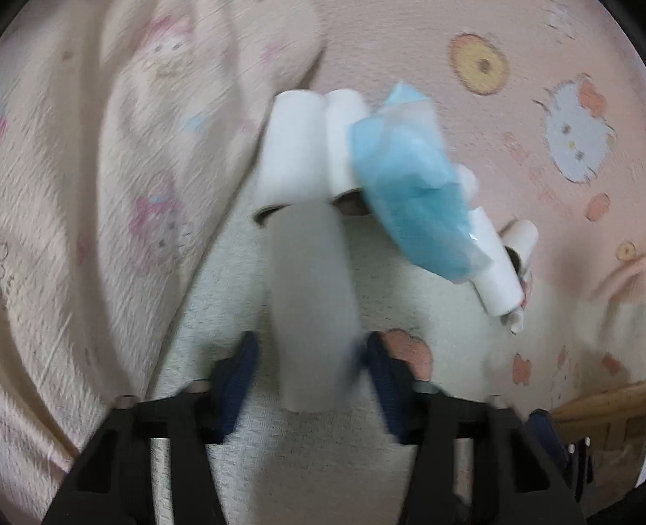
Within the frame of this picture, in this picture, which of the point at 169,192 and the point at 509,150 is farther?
the point at 509,150

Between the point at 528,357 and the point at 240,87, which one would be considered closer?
the point at 240,87

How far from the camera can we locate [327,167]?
15.3cm

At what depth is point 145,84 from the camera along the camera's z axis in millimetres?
73

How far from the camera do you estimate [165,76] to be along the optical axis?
8.0 cm

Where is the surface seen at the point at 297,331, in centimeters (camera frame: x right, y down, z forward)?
(-1.2, 3.2, 11.5)

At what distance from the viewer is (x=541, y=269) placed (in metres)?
0.312

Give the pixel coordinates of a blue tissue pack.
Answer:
(409, 193)

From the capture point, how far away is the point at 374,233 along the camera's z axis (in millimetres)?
193

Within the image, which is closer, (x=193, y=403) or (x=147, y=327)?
(x=193, y=403)

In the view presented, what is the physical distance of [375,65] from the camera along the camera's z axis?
179 millimetres

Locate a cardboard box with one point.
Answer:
[604,412]

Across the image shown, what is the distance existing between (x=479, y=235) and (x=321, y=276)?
15.8cm

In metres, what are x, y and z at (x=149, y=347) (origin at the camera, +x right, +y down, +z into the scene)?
(-0.085, 0.041, 0.102)

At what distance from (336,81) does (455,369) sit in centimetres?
26.8

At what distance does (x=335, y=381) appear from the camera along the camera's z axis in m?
0.107

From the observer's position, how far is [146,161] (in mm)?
86

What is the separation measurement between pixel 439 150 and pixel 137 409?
0.157 metres

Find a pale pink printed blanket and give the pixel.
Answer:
(89, 201)
